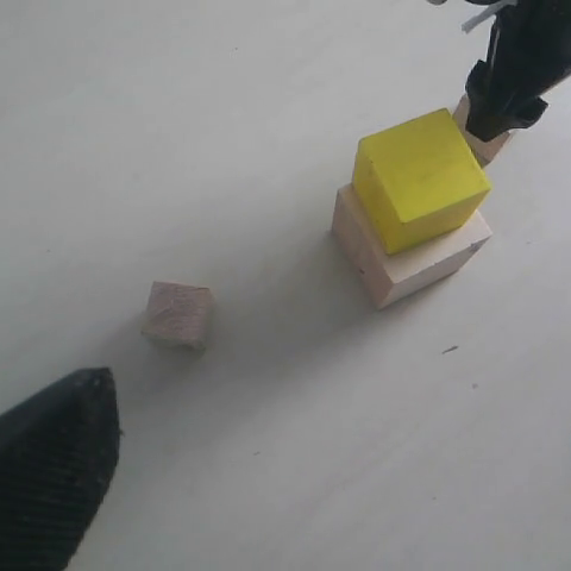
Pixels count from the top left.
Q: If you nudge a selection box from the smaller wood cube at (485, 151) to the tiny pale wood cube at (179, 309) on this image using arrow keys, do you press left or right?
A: left
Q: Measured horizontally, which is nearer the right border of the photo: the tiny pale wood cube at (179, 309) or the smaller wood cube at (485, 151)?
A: the smaller wood cube
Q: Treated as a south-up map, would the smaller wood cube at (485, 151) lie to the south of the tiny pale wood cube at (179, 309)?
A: yes
